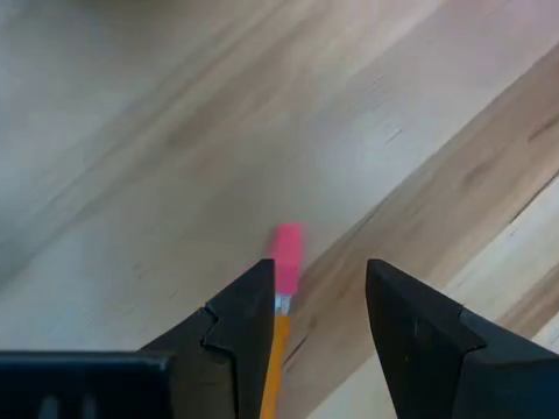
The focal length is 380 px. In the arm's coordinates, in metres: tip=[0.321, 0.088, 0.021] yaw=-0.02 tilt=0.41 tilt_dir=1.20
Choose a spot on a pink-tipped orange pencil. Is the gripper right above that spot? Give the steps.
Pink-tipped orange pencil: at (288, 242)
Where the gripper would land: (306, 266)
Offset right in the picture ≈ -0.007 m
Offset up in the picture ≈ 0.009 m
Picture right, in the arm's axes = (cos(yaw), sin(yaw)) = (cos(-0.02), sin(-0.02)) = (1.000, -0.020)
Picture up, in the arm's axes = (-sin(yaw), cos(yaw)) = (0.020, 1.000)
Move = offset right × picture right + offset up × picture up = -0.007 × (1.000, -0.020) + 0.009 × (0.020, 1.000) = (-0.007, 0.009) m
Goal = tip + move = (0.321, 0.088) + (-0.007, 0.009) = (0.314, 0.097) m
Length of the move = √((-0.007)² + 0.009²) = 0.011 m
Lined up (within 0.02 m)? 0.011 < 0.02, so yes
